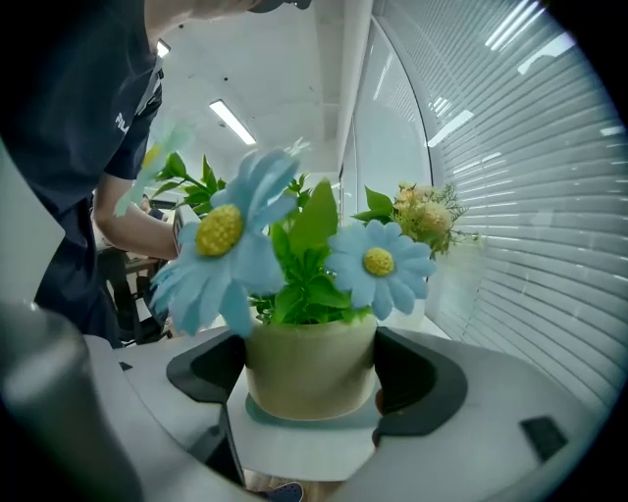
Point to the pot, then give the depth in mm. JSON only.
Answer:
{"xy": [309, 368], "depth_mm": 72}

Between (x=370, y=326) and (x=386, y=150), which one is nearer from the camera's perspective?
(x=370, y=326)

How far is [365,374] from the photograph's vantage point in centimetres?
8.1

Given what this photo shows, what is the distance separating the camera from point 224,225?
56mm

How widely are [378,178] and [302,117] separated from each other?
7.201ft

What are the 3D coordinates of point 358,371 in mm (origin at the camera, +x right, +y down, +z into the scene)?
(29, 76, 79)

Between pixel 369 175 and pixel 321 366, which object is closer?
pixel 321 366

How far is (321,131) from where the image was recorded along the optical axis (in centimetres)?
229.5

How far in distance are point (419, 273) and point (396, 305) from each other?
0.088 ft

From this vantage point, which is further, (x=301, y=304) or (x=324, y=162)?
(x=324, y=162)

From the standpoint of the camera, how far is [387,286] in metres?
0.08

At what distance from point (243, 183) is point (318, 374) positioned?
0.11m

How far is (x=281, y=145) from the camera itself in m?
2.66

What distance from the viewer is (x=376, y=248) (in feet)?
0.28

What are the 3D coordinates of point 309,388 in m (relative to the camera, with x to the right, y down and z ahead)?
(-0.003, 0.082, 0.071)

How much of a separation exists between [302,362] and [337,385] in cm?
3.0

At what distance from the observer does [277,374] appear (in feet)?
0.24

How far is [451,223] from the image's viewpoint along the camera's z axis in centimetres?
18.3
